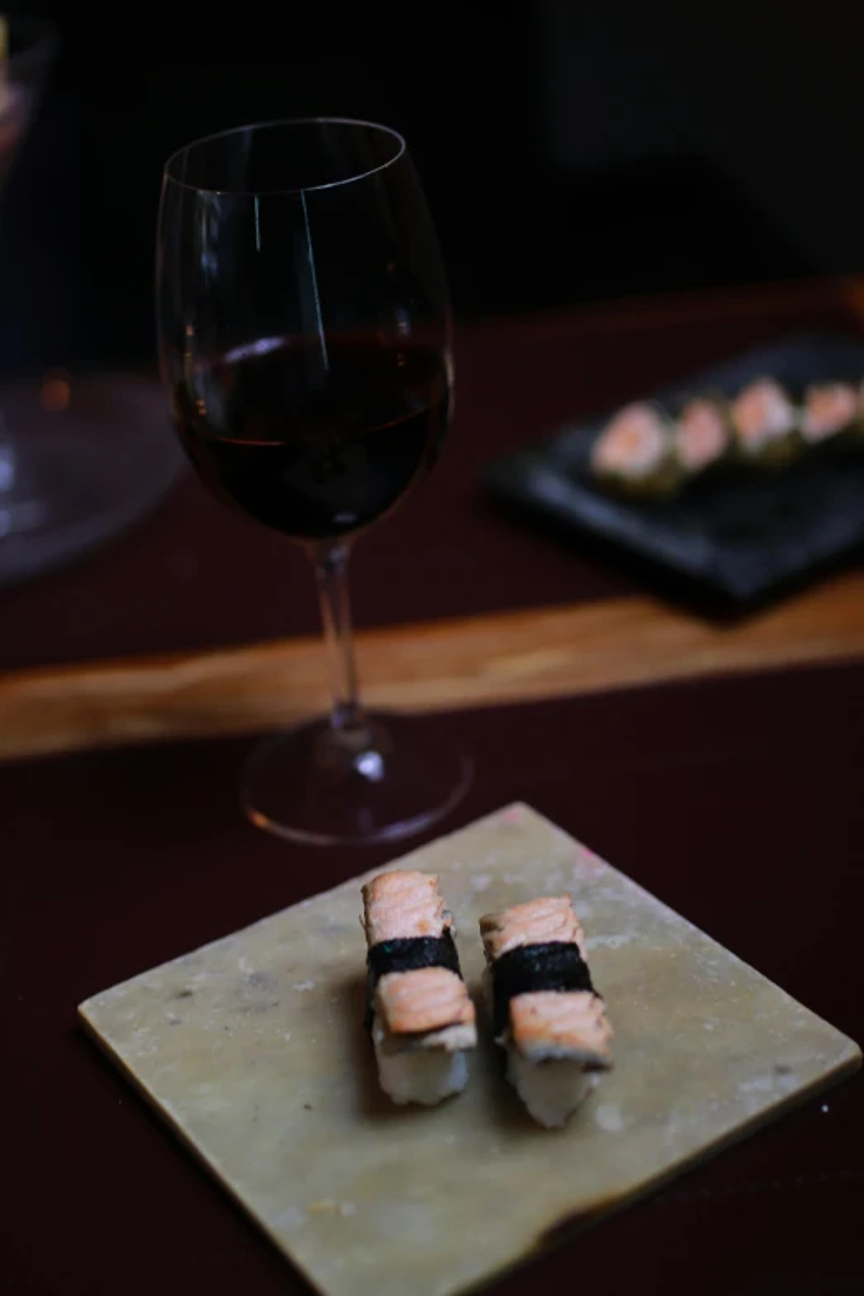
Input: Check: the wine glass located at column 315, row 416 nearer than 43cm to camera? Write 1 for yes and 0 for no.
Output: 0
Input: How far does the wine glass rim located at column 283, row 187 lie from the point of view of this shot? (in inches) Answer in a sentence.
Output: From where the picture was taken, the wine glass rim located at column 283, row 187 is about 26.2in away.
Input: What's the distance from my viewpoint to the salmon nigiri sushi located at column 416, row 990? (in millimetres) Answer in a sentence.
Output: Along the camera's viewing axis, the salmon nigiri sushi located at column 416, row 990 is 561mm out.
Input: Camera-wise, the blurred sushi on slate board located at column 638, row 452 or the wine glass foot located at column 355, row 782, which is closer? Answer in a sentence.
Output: Checking the blurred sushi on slate board located at column 638, row 452 against the wine glass foot located at column 355, row 782, the one with less depth is the wine glass foot.
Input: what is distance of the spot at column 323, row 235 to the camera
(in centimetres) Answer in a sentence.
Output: The z-distance from the camera to the spot at column 323, row 235 is 63.5cm.
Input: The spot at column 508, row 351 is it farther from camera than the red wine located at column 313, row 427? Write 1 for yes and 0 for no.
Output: 1
